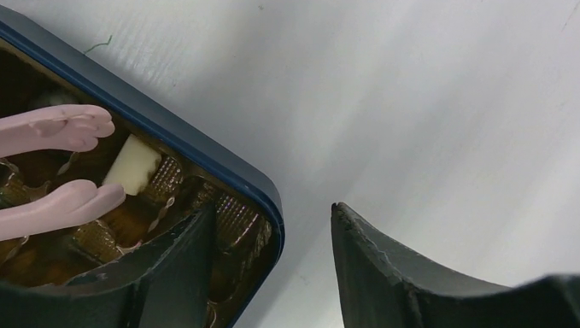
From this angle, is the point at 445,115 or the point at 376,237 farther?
the point at 445,115

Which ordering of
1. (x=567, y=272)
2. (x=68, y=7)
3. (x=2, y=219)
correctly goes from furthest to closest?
(x=567, y=272), (x=68, y=7), (x=2, y=219)

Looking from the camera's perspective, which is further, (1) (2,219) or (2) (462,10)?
(2) (462,10)

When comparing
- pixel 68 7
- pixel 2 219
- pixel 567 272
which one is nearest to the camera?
pixel 2 219

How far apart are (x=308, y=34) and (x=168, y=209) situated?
0.110 m

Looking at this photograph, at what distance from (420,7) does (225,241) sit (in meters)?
0.155

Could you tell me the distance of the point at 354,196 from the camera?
0.647 feet

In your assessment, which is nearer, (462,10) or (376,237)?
(376,237)

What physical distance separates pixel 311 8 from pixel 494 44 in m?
0.096

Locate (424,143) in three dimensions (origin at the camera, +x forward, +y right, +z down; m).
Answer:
(0.196, 0.071, -0.010)

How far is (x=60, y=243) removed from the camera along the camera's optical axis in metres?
0.176

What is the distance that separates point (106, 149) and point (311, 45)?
4.31 inches

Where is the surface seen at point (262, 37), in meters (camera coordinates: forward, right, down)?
(0.186, -0.014, -0.064)

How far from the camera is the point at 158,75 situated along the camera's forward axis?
18.5cm

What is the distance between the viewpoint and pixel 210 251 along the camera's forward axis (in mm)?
138

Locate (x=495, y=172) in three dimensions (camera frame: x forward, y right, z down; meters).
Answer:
(0.200, 0.110, 0.004)

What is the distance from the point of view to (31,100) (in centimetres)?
15.8

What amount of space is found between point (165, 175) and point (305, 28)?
100mm

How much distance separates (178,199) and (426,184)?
0.419ft

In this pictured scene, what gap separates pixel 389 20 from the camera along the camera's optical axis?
188mm

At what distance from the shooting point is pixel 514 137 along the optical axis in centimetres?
19.8

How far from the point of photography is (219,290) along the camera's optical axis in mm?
157

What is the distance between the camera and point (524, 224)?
204 millimetres
